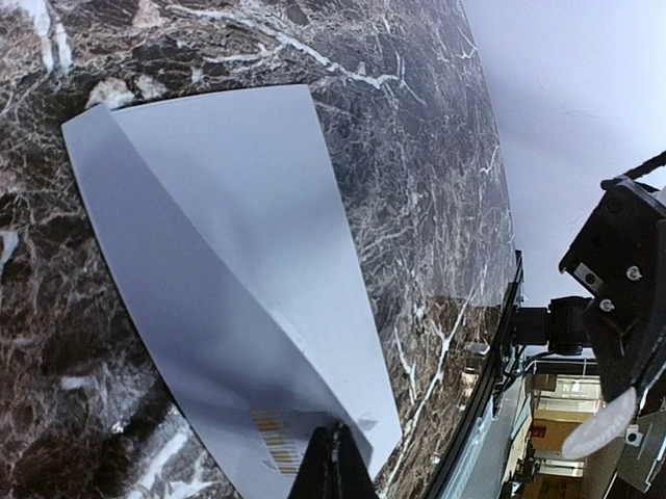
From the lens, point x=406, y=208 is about nine inches away.
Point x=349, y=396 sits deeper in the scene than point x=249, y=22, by two inches.
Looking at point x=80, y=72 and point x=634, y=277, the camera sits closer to point x=80, y=72.
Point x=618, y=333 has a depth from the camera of five inches.
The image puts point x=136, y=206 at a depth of four inches.
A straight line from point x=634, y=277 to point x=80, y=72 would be nine inches long.
